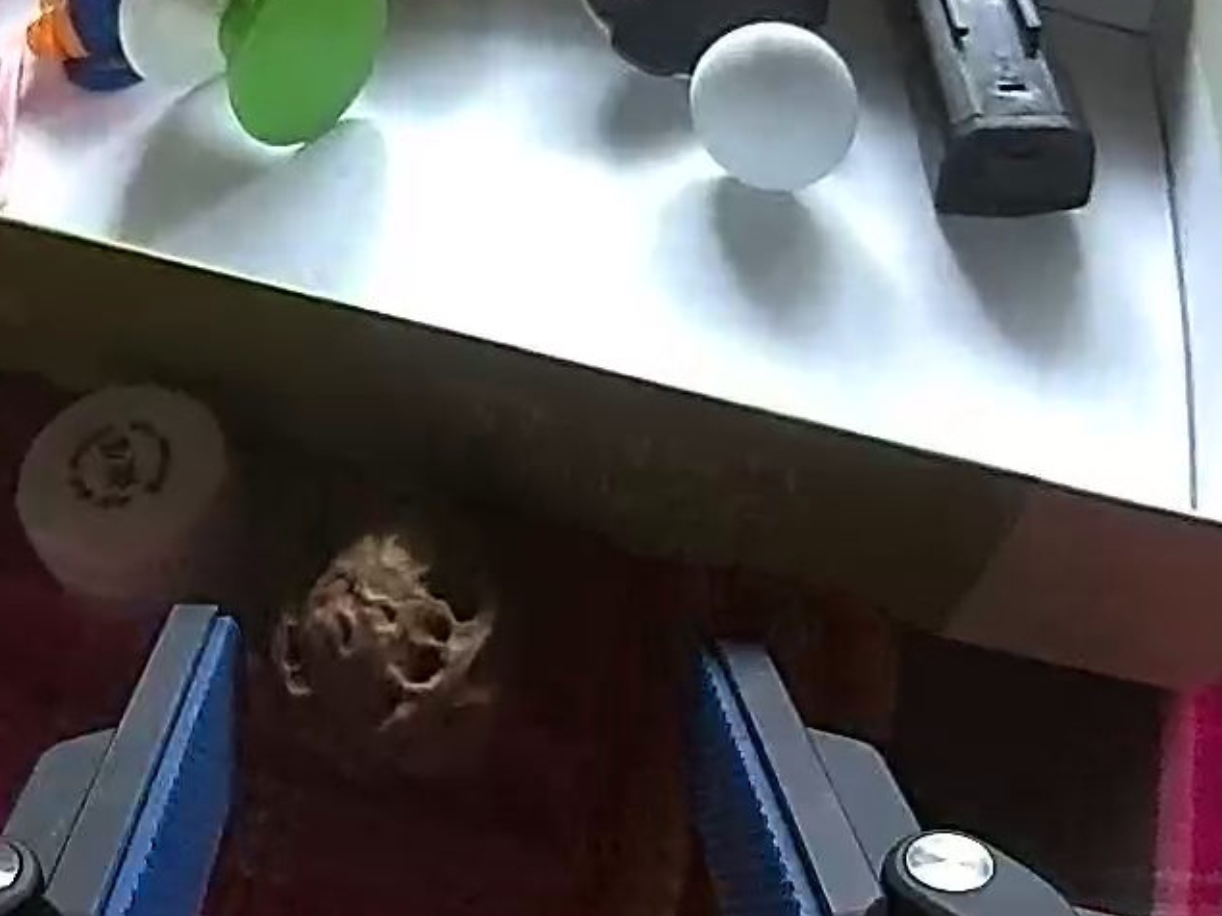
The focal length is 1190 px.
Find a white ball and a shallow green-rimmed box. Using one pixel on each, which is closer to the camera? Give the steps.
White ball: at (776, 110), depth ≈ 16.8 cm
Shallow green-rimmed box: at (497, 380), depth ≈ 12.3 cm
Compare the depths: 12.3 < 16.8
Closer to the camera: shallow green-rimmed box
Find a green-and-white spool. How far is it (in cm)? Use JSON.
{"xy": [276, 14], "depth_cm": 17.3}
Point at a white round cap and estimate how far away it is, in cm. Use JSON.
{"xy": [126, 489], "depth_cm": 13.3}
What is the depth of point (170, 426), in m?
0.138
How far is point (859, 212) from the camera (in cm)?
17.6
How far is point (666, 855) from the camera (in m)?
0.119
